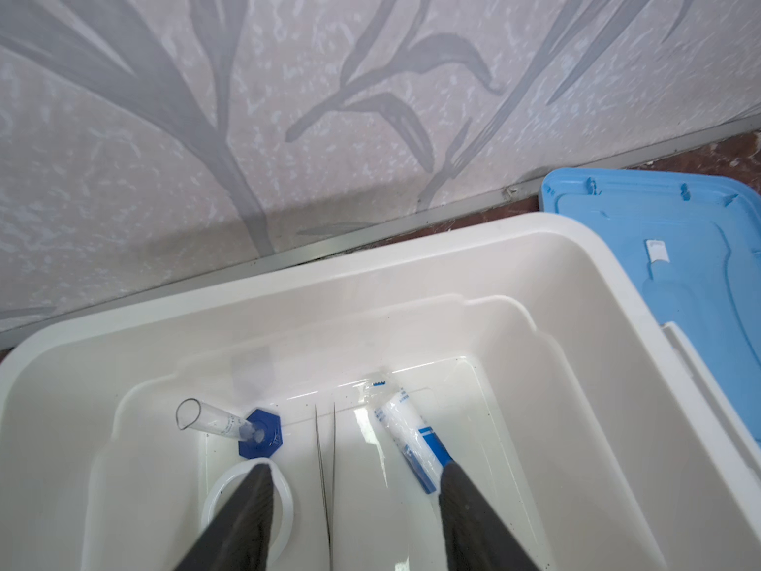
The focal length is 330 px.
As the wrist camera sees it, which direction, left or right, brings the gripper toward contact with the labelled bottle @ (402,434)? right
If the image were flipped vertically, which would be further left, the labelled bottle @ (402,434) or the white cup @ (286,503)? the white cup
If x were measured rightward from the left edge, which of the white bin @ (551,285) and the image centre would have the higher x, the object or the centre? the object
